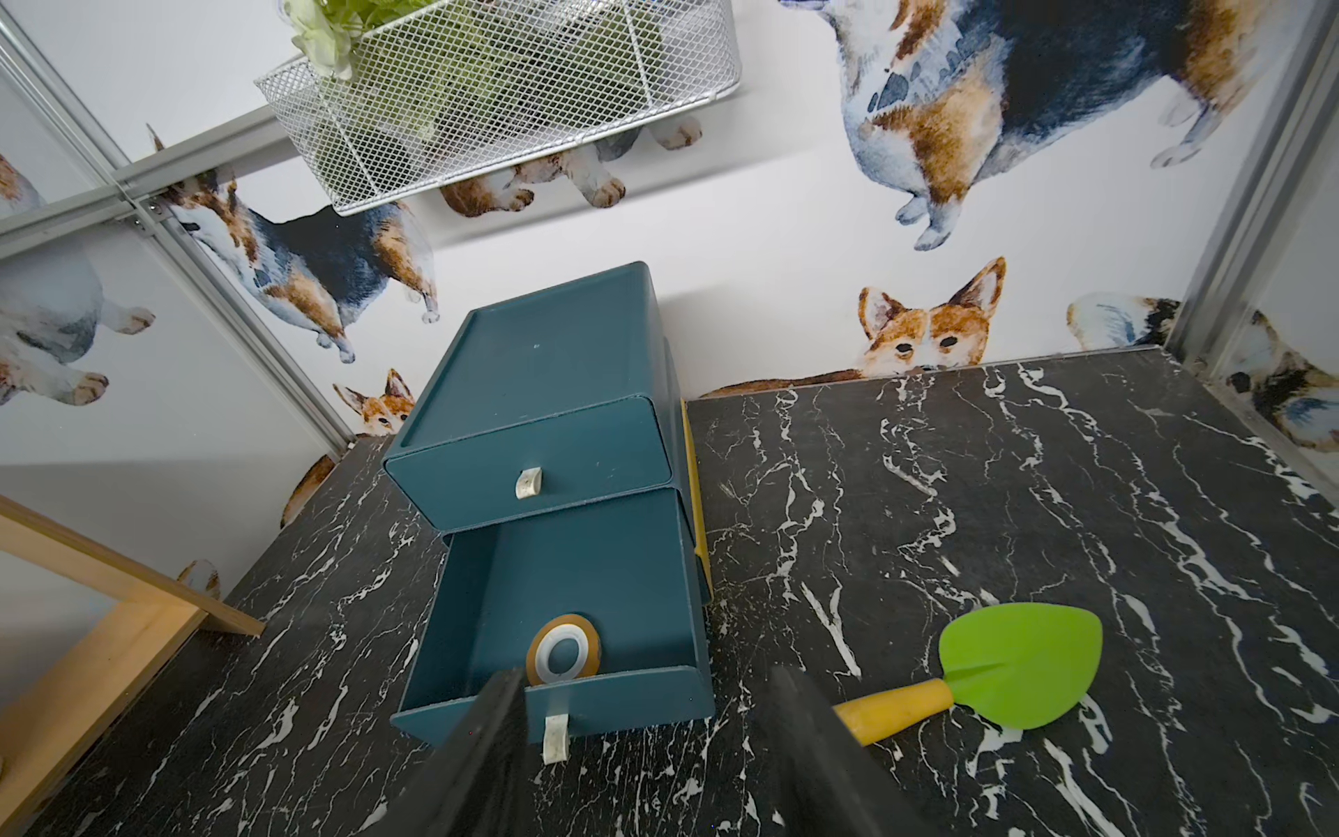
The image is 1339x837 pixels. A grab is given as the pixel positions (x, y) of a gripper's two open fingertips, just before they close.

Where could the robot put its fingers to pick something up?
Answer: [[886, 680], [926, 746]]

